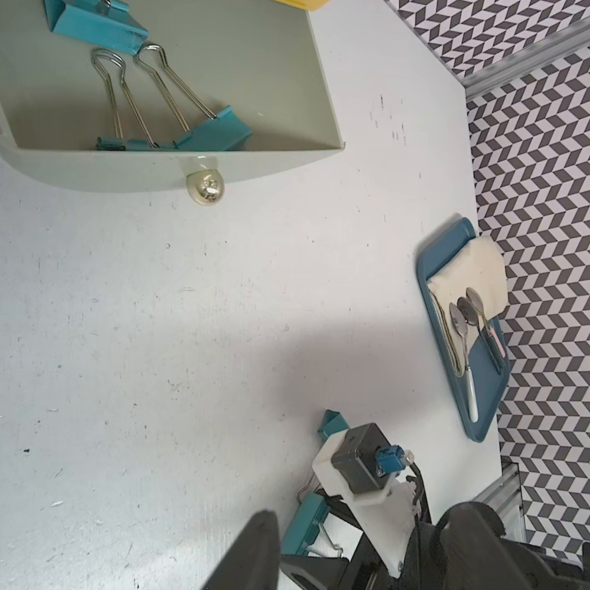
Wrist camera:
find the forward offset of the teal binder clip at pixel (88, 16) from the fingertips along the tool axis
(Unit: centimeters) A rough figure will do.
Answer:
23 centimeters from the fingertips.
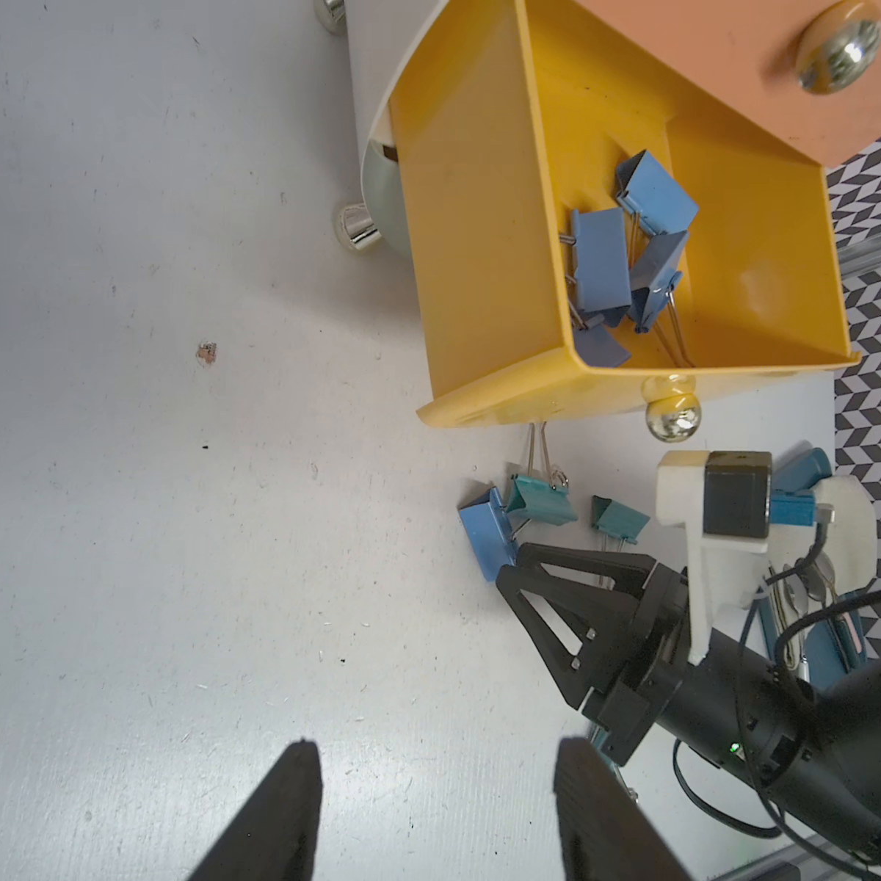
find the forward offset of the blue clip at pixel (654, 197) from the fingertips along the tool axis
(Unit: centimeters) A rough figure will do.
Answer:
24 centimeters from the fingertips.
